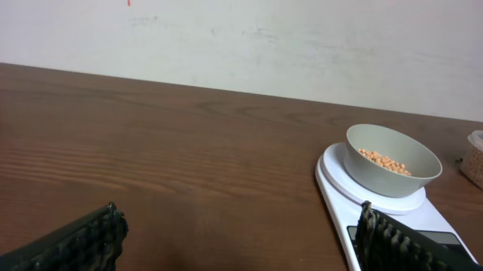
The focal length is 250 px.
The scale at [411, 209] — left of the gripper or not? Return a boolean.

False

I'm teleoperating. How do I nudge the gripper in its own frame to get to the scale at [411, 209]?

Right 8.3 in, down 5.7 in and forward 6.3 in

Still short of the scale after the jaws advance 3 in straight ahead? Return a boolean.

True

